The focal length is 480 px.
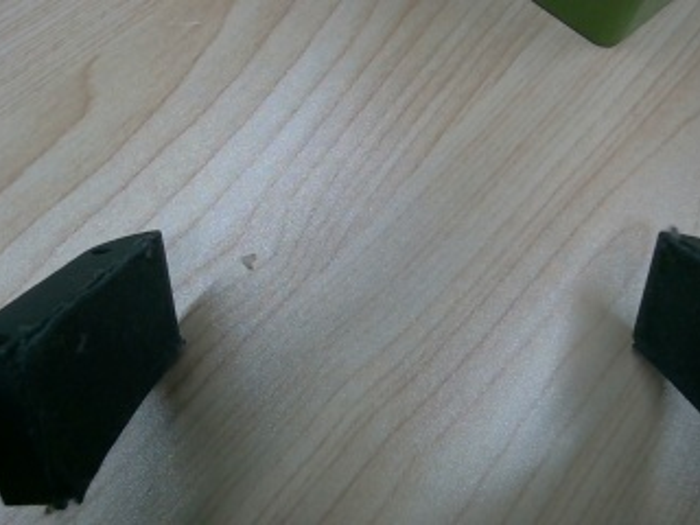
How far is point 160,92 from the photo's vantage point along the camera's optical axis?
0.142m

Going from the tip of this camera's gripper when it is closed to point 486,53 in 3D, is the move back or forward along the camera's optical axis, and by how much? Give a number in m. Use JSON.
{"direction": "forward", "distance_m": 0.032}

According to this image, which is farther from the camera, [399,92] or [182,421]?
[399,92]

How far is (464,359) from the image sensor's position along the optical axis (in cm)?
11.0

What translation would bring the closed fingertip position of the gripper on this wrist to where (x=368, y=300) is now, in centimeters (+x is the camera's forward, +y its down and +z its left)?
(0.3, 0.2, 1.0)

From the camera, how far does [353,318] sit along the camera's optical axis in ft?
0.375

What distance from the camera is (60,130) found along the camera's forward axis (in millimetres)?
139

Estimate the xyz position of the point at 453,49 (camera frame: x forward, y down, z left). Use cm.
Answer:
(14.5, -6.6, -3.2)

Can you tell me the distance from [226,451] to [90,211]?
73mm

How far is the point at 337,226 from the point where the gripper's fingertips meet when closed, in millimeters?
27

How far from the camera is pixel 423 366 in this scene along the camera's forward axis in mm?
109

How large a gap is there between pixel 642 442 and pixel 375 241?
7.6cm

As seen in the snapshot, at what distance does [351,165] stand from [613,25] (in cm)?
9.0

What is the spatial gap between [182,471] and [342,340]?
0.044 metres

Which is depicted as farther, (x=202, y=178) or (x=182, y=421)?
(x=202, y=178)

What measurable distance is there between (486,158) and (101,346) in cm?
10.4

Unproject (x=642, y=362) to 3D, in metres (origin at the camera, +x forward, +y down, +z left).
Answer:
(0.108, 0.023, -0.069)

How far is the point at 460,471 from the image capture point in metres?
0.101

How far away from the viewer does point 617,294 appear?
0.375ft

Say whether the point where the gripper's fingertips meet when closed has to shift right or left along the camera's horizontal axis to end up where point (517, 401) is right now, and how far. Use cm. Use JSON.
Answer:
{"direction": "right", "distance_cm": 2.3}

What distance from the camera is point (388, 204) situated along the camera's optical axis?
0.126 m

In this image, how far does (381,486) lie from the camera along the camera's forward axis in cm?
10.0

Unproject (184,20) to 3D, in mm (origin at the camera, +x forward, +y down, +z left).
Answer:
(153, -77, 52)

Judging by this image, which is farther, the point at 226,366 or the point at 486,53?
the point at 486,53

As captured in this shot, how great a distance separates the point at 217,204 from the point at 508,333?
81mm
